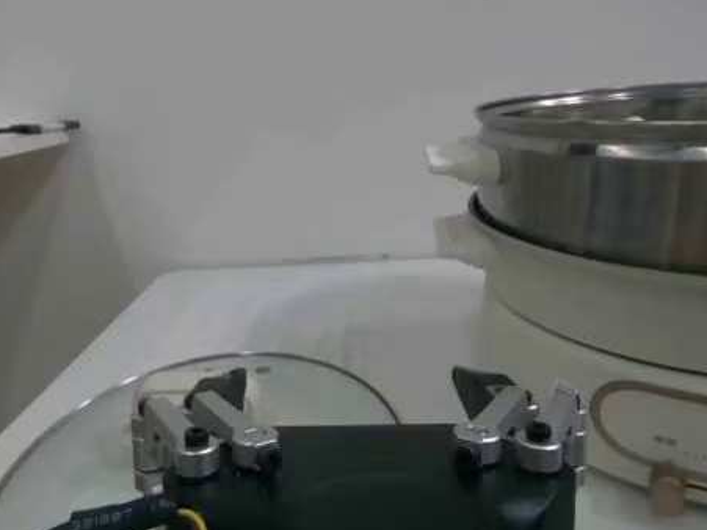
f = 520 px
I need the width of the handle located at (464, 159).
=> 4.8 cm.
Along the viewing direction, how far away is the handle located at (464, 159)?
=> 33.9 cm.
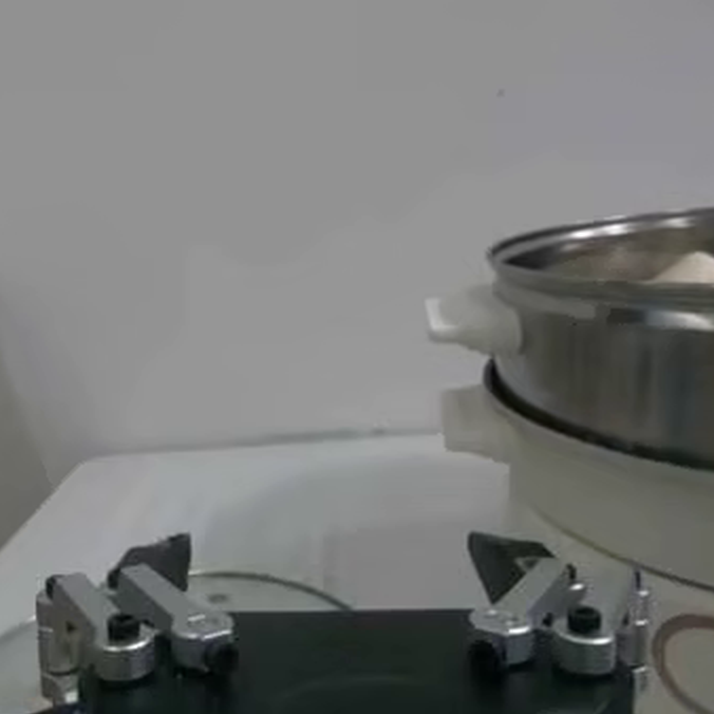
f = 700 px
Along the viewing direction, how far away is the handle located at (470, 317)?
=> 35.3 cm.
